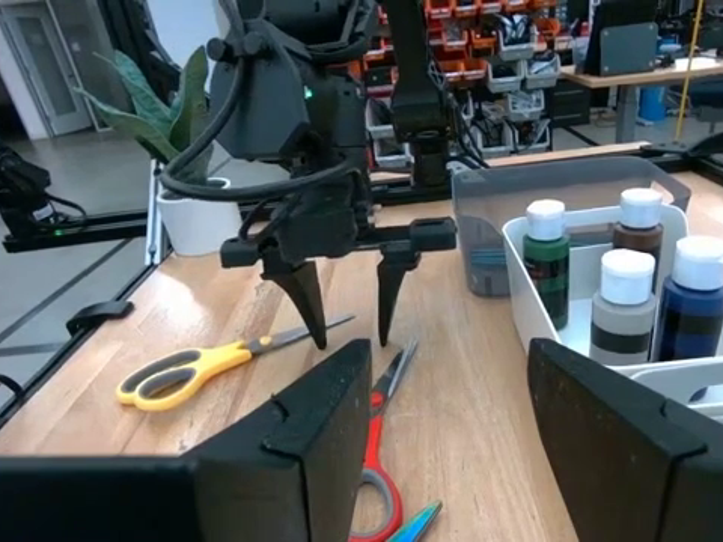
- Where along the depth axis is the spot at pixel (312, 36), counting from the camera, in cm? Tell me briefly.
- Close to 30.6 centimeters.
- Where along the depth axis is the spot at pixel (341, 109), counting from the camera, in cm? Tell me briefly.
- Close to 31.9 centimeters.
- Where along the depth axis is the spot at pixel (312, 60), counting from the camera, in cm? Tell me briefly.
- Close to 29.9 centimeters.
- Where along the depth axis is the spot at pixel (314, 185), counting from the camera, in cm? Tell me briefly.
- Close to 30.0 centimeters.
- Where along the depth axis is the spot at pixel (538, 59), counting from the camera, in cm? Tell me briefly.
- Close to 208.8 centimeters.
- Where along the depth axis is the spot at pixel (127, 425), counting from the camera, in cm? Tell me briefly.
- Close to 36.1 centimeters.
